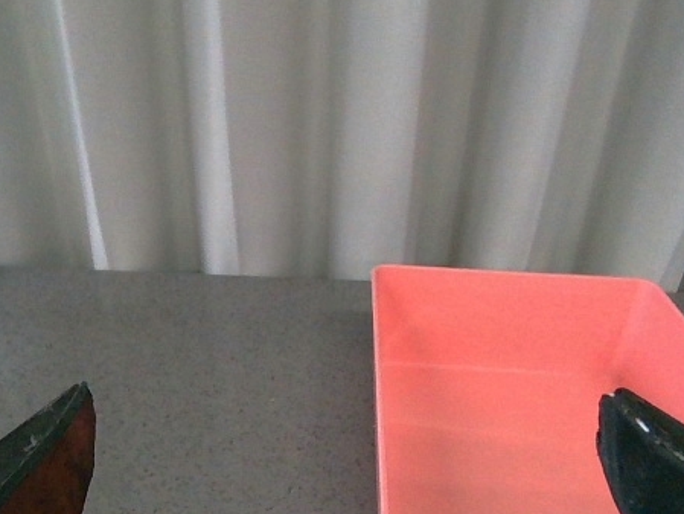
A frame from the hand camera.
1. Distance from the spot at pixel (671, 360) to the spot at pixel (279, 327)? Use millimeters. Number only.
347
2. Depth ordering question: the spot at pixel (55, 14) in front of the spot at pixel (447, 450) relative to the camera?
No.
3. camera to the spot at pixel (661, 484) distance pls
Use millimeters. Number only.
87
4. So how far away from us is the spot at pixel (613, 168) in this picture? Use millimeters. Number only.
675
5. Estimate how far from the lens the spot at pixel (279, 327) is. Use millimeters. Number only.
626
